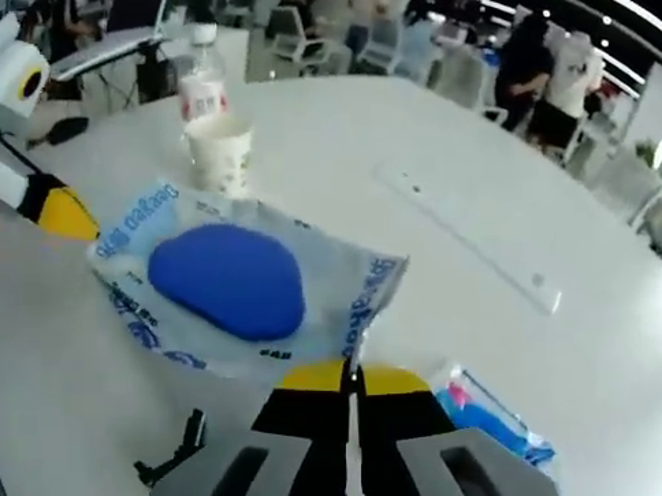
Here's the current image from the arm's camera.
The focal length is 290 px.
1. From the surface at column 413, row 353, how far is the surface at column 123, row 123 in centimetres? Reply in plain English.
Roughly 58.4 cm in a straight line.
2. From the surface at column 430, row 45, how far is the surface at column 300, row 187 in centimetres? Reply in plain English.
Roughly 283.4 cm in a straight line.
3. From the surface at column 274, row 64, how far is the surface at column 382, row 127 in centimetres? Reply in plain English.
Roughly 252.1 cm in a straight line.
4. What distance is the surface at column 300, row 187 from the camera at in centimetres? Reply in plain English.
It's roughly 32.9 cm from the lens.
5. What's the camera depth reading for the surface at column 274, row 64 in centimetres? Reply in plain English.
Estimated at 237.6 cm.
